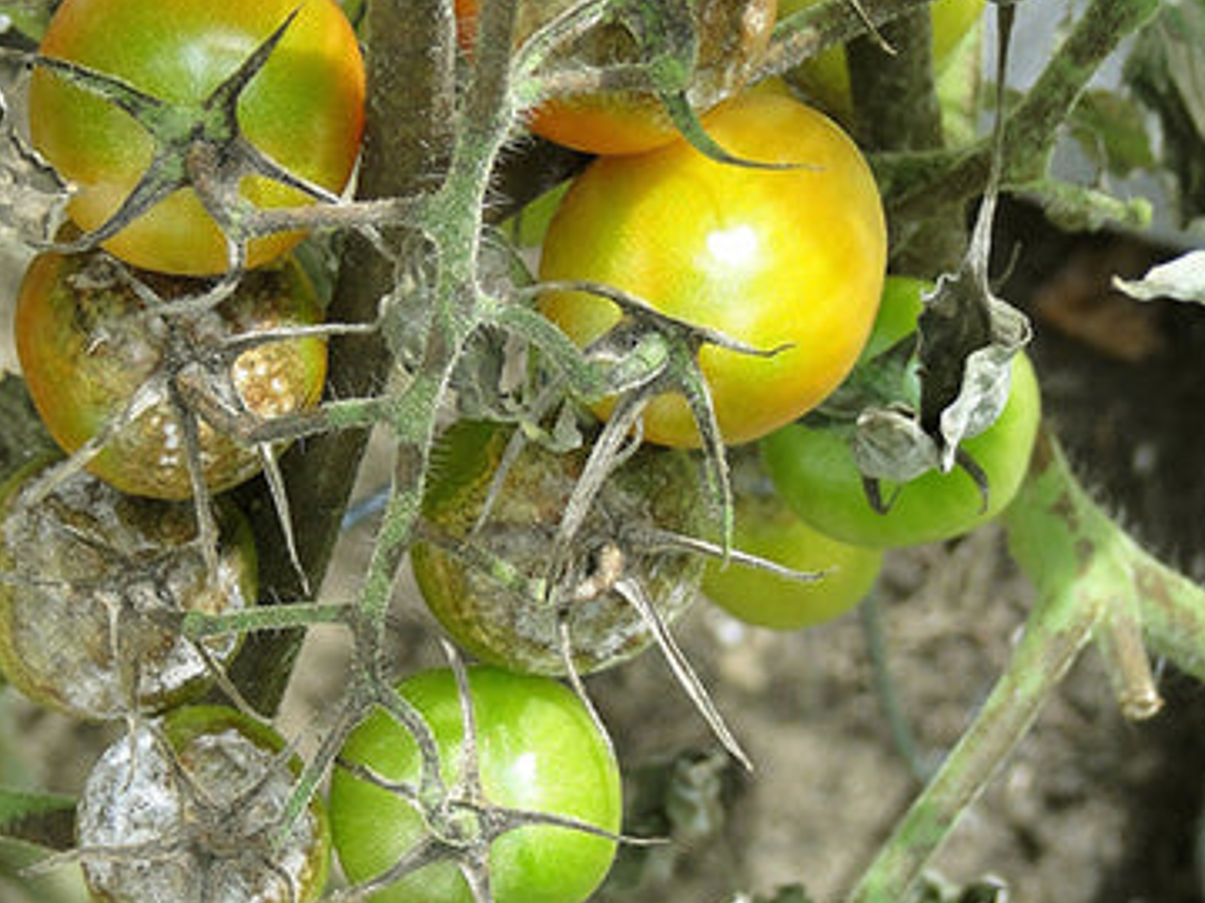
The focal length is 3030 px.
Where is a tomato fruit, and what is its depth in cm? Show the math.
Position in the image: (731, 259)
Endpoints: (543, 245), (885, 269)
Apparent span = √((885 − 543)² + (269 − 245)²) = 343 px
True span ≈ 4.0 cm
Distance from the camera = focal length × true span / apparent span = 3030 × 4.0 / 343 = 35.3 cm
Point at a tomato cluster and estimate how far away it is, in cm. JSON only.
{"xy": [172, 409], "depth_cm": 32.9}
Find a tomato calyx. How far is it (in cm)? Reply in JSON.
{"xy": [456, 811], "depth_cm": 32.6}
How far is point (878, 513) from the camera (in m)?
0.415
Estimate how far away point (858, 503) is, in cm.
42.4
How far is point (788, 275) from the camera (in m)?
0.357
